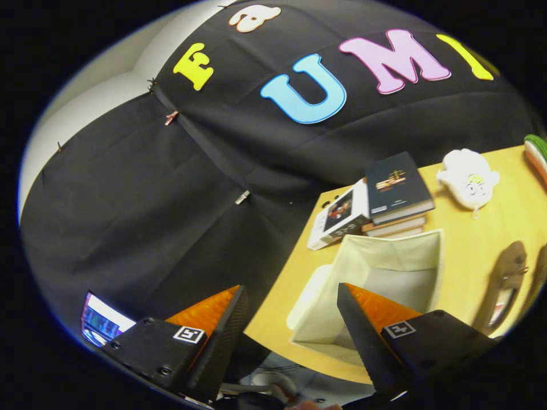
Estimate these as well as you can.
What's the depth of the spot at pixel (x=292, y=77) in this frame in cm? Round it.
58 cm
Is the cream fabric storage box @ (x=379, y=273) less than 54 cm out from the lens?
Yes
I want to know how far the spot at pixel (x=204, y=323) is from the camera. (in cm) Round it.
8 cm
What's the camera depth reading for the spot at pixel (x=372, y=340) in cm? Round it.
6 cm
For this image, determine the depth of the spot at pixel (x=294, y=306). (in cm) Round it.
51 cm
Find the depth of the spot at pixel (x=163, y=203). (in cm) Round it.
82 cm
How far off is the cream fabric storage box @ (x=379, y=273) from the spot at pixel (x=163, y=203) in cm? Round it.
94 cm
